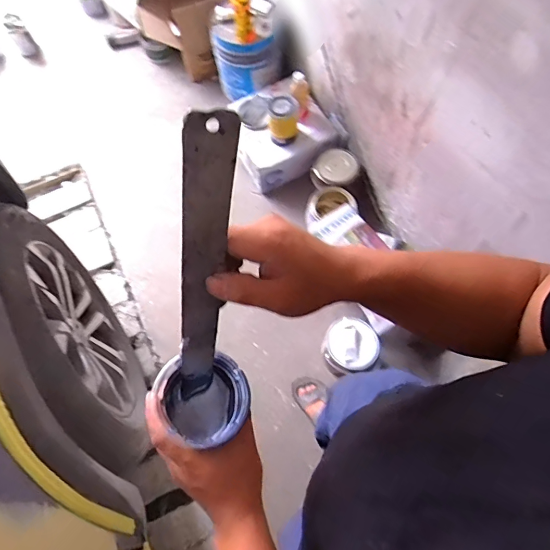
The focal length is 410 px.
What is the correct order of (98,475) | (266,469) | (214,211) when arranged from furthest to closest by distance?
(266,469) > (98,475) > (214,211)

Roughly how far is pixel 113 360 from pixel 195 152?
1.104m

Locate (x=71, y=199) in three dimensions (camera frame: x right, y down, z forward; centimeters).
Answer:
(-83.8, -31.0, 170.3)

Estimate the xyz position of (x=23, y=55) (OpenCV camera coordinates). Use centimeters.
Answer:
(-125.5, -109.1, 206.0)

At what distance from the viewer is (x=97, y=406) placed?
0.850 m

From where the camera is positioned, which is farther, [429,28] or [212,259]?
[212,259]

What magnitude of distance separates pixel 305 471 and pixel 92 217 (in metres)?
1.235

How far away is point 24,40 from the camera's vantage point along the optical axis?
6.527 feet

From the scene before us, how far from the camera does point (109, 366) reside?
1.133 metres

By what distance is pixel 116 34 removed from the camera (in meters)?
2.056

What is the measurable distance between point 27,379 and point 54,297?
0.404 metres

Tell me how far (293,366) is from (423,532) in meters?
1.136

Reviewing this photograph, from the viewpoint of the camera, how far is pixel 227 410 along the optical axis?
0.428 m

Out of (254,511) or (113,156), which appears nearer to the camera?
(254,511)

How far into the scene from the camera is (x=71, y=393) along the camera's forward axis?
31.31 inches

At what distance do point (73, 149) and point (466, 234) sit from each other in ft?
6.296

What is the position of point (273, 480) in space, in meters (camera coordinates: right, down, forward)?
(-0.004, 0.643, 1.293)

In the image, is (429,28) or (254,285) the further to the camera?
(254,285)

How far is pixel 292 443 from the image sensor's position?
134.6 centimetres

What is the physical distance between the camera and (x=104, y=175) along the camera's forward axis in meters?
1.729

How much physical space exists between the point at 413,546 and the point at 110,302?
1.430 m

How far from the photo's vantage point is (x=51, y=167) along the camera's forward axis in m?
1.846

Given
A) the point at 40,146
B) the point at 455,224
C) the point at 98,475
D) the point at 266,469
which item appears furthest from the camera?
the point at 40,146
